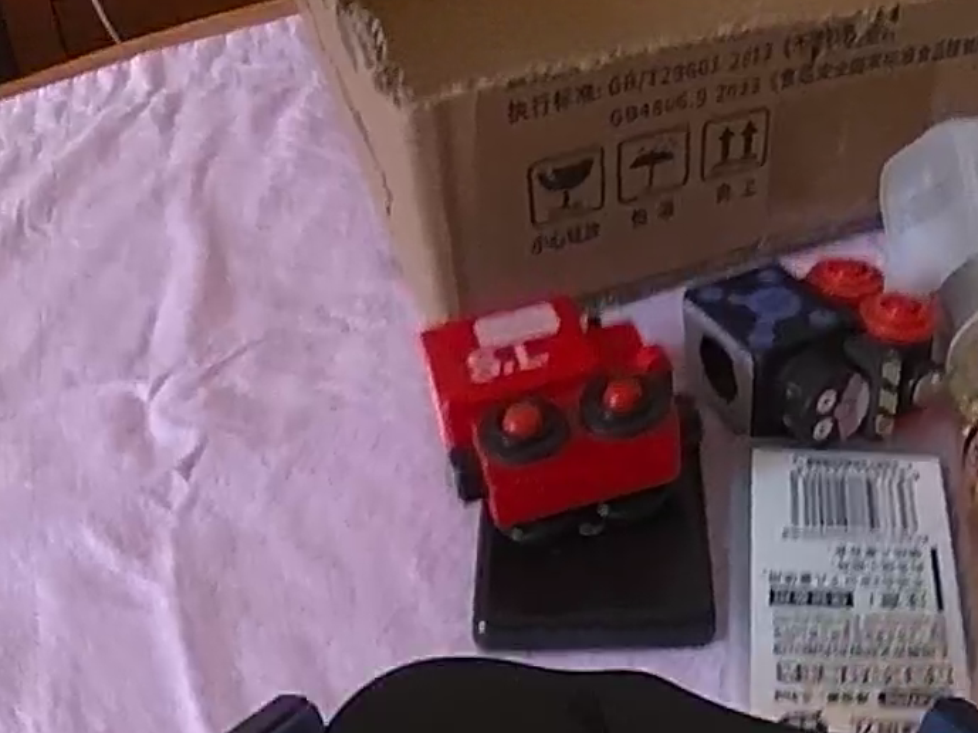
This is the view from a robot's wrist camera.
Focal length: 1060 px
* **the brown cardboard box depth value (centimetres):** 23.8
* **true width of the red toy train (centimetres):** 4.9
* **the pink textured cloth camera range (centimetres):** 25.3
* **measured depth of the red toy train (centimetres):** 21.4
